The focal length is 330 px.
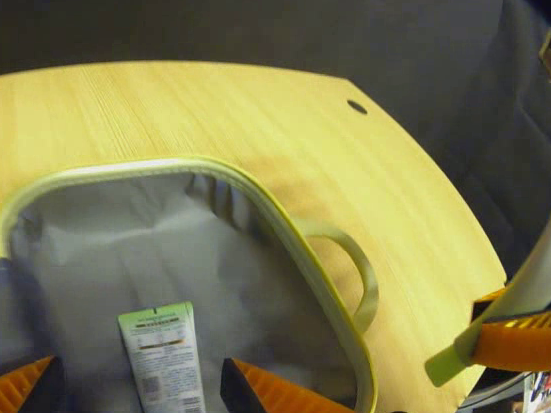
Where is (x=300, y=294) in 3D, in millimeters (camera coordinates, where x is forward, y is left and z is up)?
(269, -25, -83)

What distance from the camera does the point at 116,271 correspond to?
0.238 m

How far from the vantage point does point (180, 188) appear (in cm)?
27.9

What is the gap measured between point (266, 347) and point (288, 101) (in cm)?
49.6

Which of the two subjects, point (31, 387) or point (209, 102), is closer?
point (31, 387)

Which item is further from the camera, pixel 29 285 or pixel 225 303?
pixel 225 303

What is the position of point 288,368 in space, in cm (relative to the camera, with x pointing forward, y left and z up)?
(25.5, -2.4, -15.9)

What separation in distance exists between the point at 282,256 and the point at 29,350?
0.699 feet

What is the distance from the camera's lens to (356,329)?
23.5 centimetres

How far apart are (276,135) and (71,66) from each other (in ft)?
1.148

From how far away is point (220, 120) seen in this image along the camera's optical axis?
1.485 ft

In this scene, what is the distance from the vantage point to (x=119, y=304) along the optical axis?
0.223 meters

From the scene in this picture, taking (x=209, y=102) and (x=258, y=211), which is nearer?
(x=258, y=211)

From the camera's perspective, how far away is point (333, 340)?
248 mm

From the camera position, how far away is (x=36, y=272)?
19.3 centimetres

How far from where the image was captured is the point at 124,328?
20.7 cm

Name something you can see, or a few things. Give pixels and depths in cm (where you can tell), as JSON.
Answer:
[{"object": "tabletop", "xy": [126, 112], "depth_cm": 37.6}, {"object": "handle", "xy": [362, 263]}, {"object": "green-topped tube", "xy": [168, 387]}, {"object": "white tube", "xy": [546, 273]}, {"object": "open suitcase", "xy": [306, 266], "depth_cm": 26.3}]

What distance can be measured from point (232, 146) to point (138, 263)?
23.6cm
